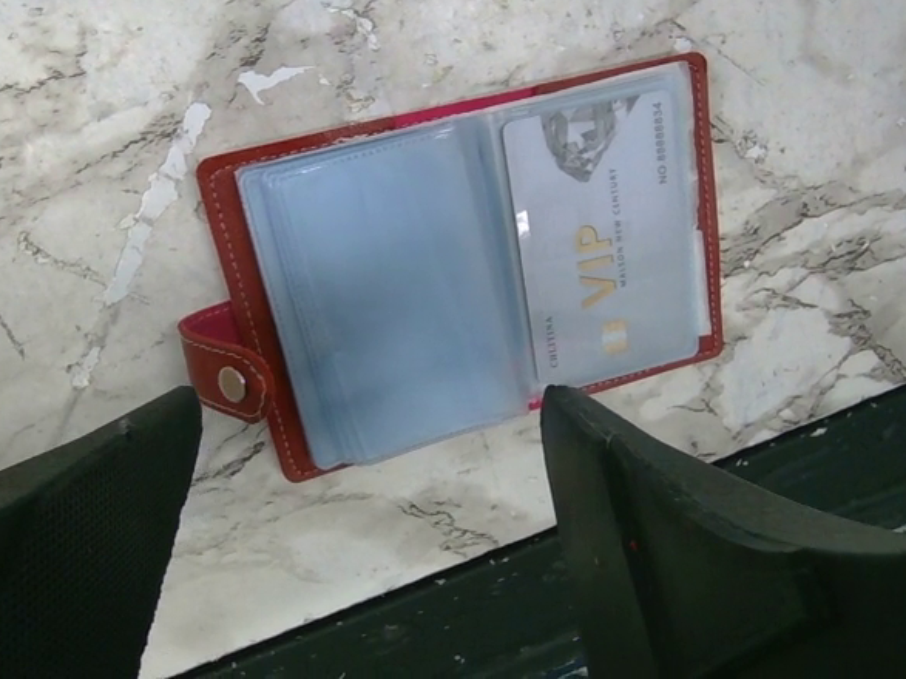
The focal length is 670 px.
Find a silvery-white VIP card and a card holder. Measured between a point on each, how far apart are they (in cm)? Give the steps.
Silvery-white VIP card: at (599, 165), depth ≈ 20.4 cm
Card holder: at (466, 243), depth ≈ 19.9 cm
Gap in the image plane ≈ 4.8 cm
Depth gap = 20.4 − 19.9 = 0.5 cm
Distance = √(gap in the image plane² + depth gap²) = √(4.8² + 0.5²) = 4.8 cm
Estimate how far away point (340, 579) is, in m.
0.234
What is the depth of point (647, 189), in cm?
20.9
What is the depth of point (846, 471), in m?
0.272
